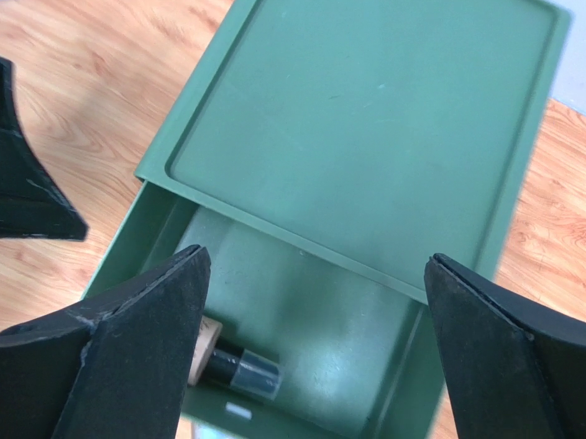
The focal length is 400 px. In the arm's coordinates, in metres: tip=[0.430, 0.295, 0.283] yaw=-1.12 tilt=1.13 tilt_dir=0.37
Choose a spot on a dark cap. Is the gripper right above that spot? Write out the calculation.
Dark cap: at (230, 365)
Going straight down, the gripper lands at: (291, 283)
Offset right in the image ≈ -0.036 m
Offset up in the image ≈ -0.048 m
Image right, in the arm's axes = (cos(yaw), sin(yaw)) = (cos(-1.12), sin(-1.12)) = (0.436, -0.900)
Image up, in the arm's axes = (-sin(yaw), cos(yaw)) = (0.900, 0.436)
Move = offset right × image right + offset up × image up = -0.036 × (0.436, -0.900) + (-0.048) × (0.900, 0.436) = (-0.059, 0.011) m
Target = tip + move = (0.430, 0.295) + (-0.059, 0.011) = (0.371, 0.306) m
Length of the move = √((-0.059)² + 0.011²) = 0.060 m
Lined up (within 0.02 m)? 0.060 ≥ 0.02, so no
